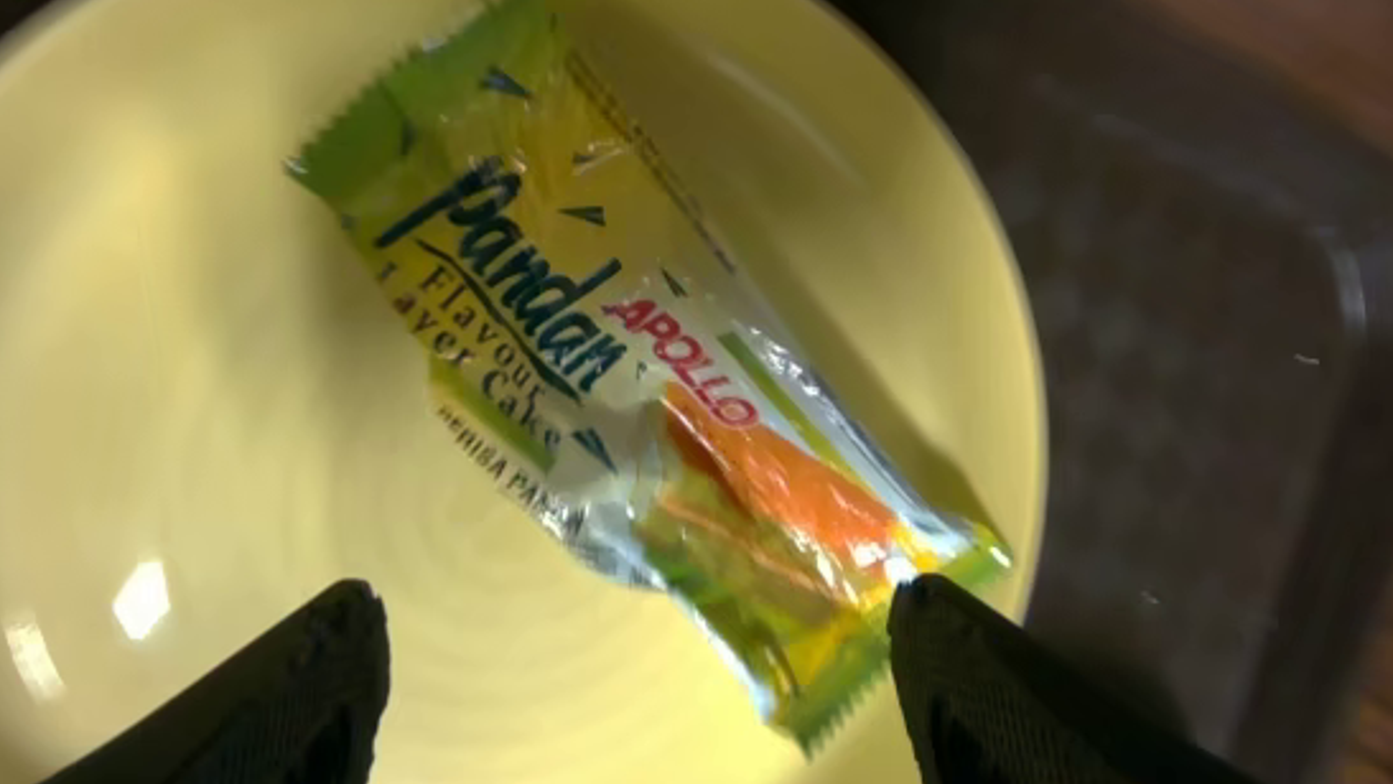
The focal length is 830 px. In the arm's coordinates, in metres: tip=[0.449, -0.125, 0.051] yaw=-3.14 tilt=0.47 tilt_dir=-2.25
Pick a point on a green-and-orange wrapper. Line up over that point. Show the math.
Green-and-orange wrapper: pixel (627, 421)
Where the gripper would land: (554, 520)
Gap right in the picture ≈ 0.012 m
Gap up in the picture ≈ 0.015 m
Picture right, in the arm's axes = (cos(yaw), sin(yaw)) = (cos(-3.14), sin(-3.14)) = (-1.000, -0.002)
Picture up, in the arm's axes = (-sin(yaw), cos(yaw)) = (0.002, -1.000)
Move = gap right × picture right + gap up × picture up = 0.012 × (-1.000, -0.002) + 0.015 × (0.002, -1.000) = (-0.012, -0.015) m
New position = tip + move = (0.449, -0.125) + (-0.012, -0.015) = (0.437, -0.140) m
Distance to move = √((-0.012)² + (-0.015)²) = 0.019 m
Lined up already (within 0.02 m)? 0.019 < 0.02, so yes
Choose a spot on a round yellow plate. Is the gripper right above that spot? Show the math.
Round yellow plate: pixel (115, 380)
Where the gripper would land: (554, 520)
Gap right in the picture ≈ -0.065 m
Gap up in the picture ≈ 0.022 m
Picture right, in the arm's axes = (cos(yaw), sin(yaw)) = (cos(-3.14), sin(-3.14)) = (-1.000, -0.002)
Picture up, in the arm's axes = (-sin(yaw), cos(yaw)) = (0.002, -1.000)
Move = gap right × picture right + gap up × picture up = -0.065 × (-1.000, -0.002) + 0.022 × (0.002, -1.000) = (0.065, -0.022) m
New position = tip + move = (0.449, -0.125) + (0.065, -0.022) = (0.514, -0.147) m
Distance to move = √(0.065² + (-0.022)²) = 0.069 m
Lined up (within 0.02 m)? 0.069 ≥ 0.02, so no
